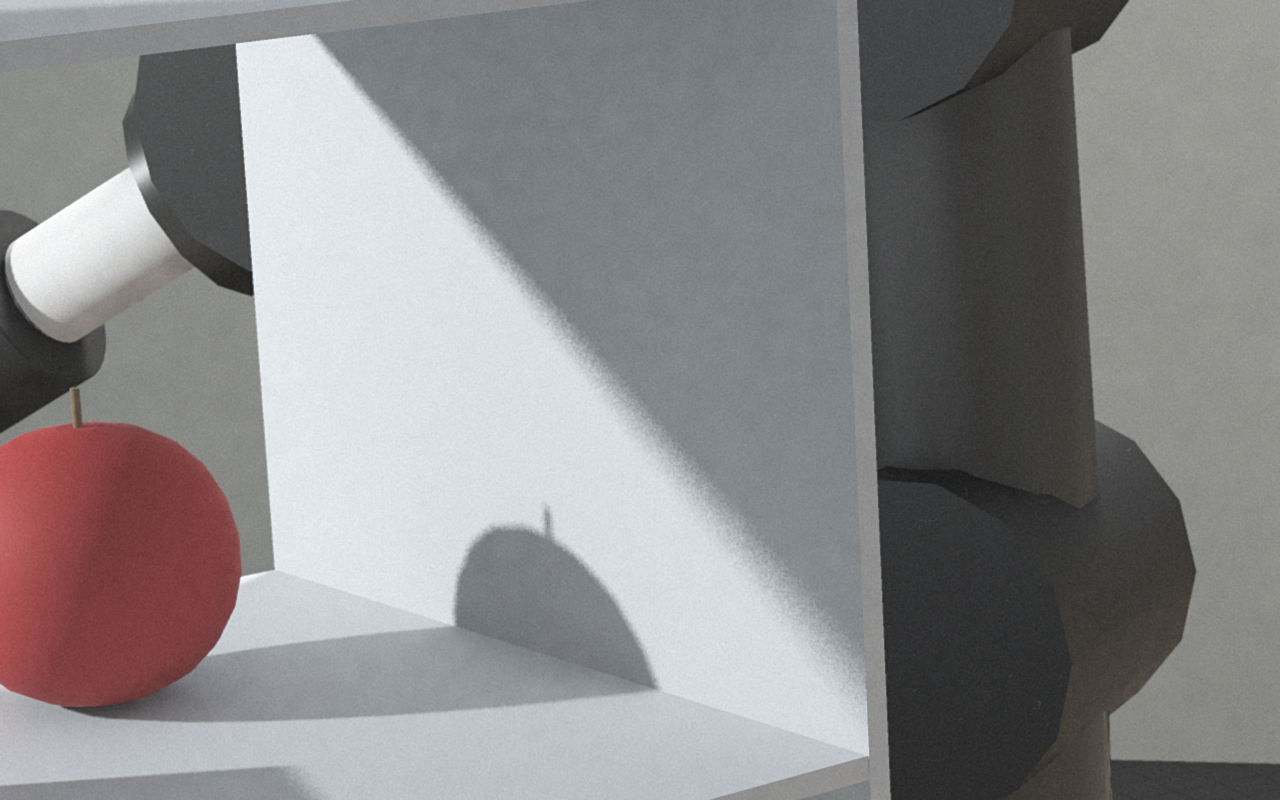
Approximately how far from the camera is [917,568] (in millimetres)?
1123

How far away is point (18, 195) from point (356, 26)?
370.2 cm

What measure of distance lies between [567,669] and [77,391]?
0.479 feet

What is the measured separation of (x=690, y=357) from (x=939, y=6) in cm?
19.2

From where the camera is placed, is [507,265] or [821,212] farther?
[507,265]

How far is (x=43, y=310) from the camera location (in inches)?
51.46

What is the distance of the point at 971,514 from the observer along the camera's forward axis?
1112mm

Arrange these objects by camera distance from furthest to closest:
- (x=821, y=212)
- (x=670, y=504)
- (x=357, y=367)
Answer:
(x=357, y=367) → (x=670, y=504) → (x=821, y=212)

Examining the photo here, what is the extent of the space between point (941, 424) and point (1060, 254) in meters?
0.062

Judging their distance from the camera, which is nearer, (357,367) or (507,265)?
(507,265)

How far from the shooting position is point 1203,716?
13.786 feet

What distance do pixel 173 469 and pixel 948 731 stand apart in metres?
0.276

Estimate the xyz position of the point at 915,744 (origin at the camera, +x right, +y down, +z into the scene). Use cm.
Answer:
(8.2, 10.3, 113.5)

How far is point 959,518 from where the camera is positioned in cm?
111.4

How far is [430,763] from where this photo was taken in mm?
919

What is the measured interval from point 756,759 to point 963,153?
0.268 metres

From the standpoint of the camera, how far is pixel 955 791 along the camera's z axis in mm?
1132

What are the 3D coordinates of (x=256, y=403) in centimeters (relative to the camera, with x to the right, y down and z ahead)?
(-44.4, 0.4, 441.2)

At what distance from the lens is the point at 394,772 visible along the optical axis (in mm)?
913

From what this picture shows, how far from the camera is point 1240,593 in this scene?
163.90 inches

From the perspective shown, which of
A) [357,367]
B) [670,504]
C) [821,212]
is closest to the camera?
[821,212]

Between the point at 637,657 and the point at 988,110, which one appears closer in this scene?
the point at 637,657

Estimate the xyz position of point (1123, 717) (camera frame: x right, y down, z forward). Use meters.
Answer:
(0.536, 0.352, 4.225)
